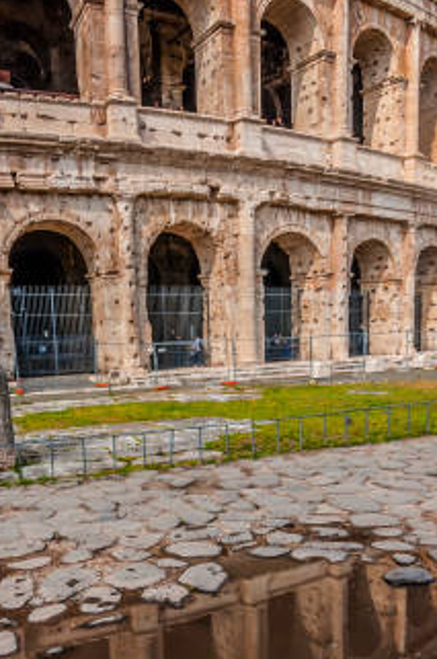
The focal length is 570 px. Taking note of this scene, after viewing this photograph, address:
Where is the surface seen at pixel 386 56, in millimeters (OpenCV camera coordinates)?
(5183, -8244, 20424)

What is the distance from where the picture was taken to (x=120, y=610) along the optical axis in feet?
10.1

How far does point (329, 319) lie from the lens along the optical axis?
17.7m

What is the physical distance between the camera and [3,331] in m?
13.4

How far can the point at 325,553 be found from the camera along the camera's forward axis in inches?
155

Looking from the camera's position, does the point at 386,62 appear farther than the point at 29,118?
Yes

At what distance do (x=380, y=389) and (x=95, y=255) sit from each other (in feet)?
24.8

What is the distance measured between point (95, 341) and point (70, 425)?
18.2ft

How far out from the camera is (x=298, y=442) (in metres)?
7.61

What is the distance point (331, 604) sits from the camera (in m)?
3.22

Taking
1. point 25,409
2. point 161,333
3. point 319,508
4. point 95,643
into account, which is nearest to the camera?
point 95,643

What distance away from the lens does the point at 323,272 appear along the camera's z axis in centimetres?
1804

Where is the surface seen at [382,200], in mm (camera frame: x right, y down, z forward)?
(4995, -3755, 19203)

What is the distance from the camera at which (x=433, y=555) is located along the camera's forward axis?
3861mm

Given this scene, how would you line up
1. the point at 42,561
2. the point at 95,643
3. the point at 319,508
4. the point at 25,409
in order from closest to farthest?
the point at 95,643
the point at 42,561
the point at 319,508
the point at 25,409

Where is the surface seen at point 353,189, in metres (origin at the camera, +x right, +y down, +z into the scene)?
(3.95, -3.92, 18.48)

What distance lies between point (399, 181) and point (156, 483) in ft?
52.2

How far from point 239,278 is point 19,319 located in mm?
6172

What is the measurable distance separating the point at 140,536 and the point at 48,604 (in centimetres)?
119

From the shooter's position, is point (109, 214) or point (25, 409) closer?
point (25, 409)

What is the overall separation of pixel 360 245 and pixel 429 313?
489cm

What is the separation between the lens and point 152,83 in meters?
19.9
